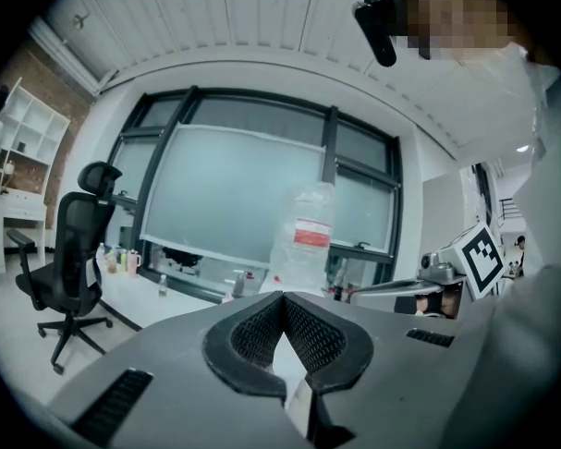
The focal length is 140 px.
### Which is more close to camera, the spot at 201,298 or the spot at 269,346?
The spot at 269,346

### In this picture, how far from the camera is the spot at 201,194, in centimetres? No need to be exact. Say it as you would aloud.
One hundred thirteen centimetres

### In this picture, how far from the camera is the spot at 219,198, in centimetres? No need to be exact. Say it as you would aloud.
One hundred fifteen centimetres

